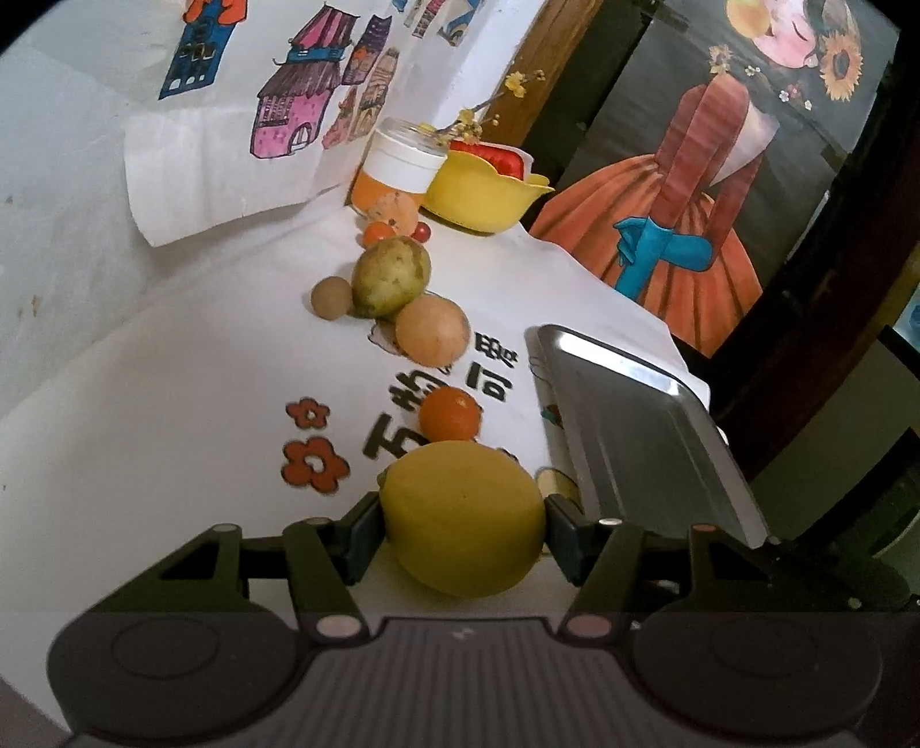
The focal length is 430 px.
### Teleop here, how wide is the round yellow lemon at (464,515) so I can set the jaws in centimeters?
5.1

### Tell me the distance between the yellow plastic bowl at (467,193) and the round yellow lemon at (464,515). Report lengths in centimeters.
44.6

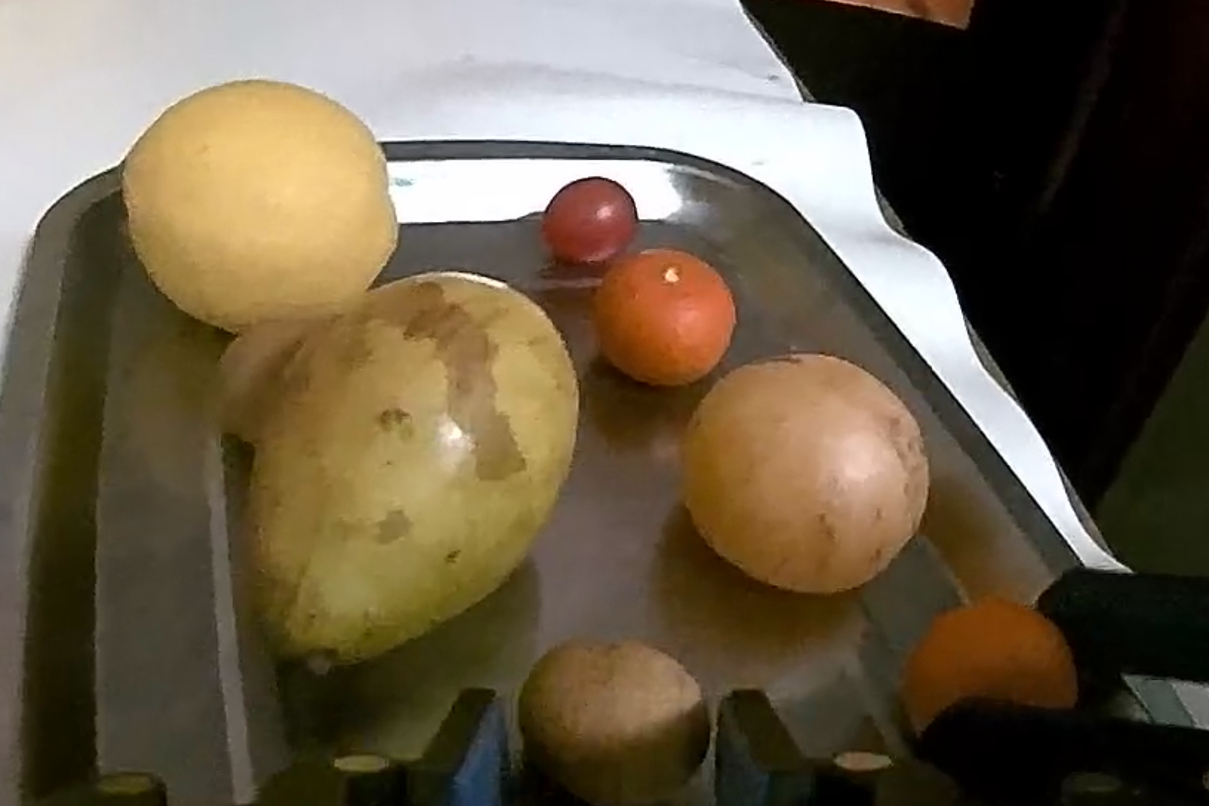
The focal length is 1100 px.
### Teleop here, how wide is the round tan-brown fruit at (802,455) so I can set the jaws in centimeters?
4.6

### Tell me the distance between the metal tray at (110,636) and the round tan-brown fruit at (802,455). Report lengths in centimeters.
12.6

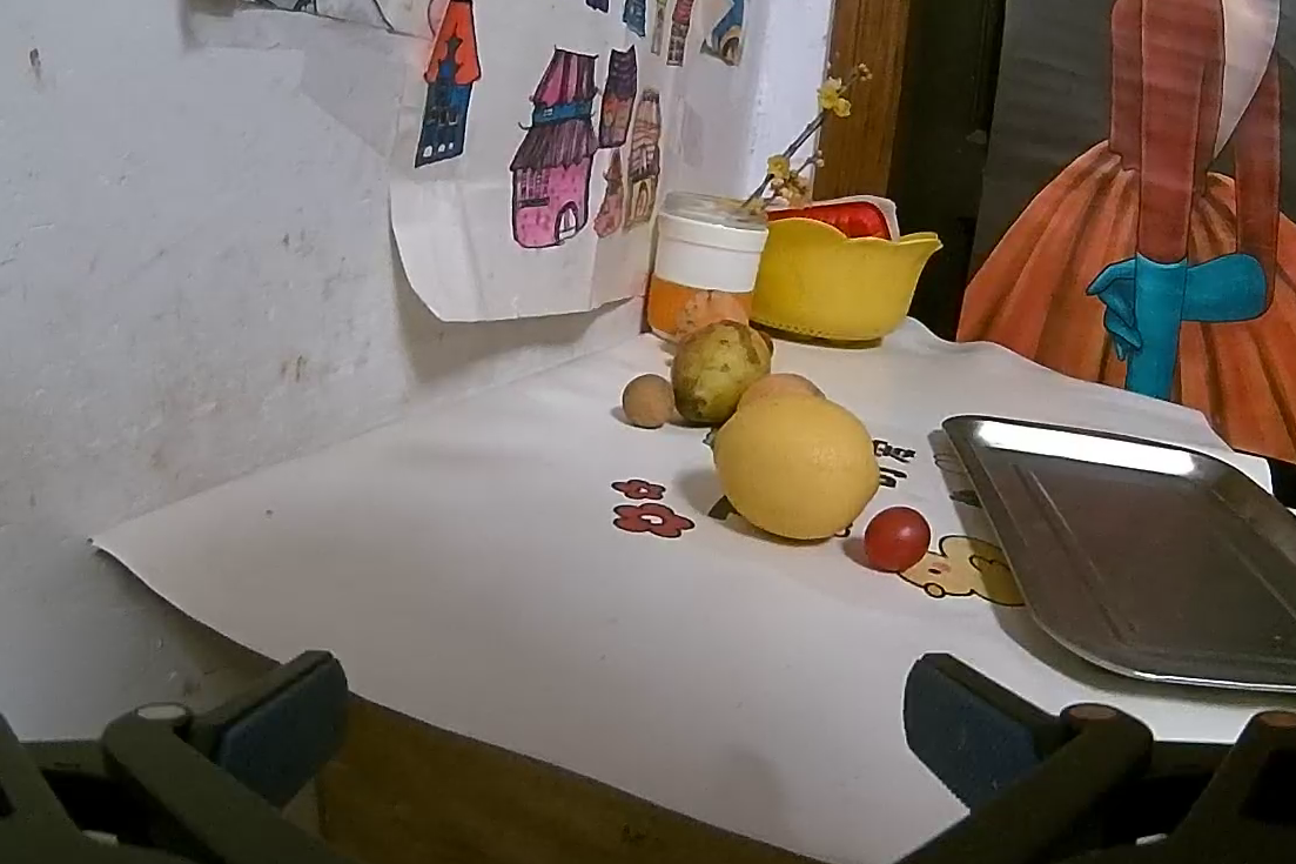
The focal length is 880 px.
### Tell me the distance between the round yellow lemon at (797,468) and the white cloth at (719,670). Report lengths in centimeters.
9.9

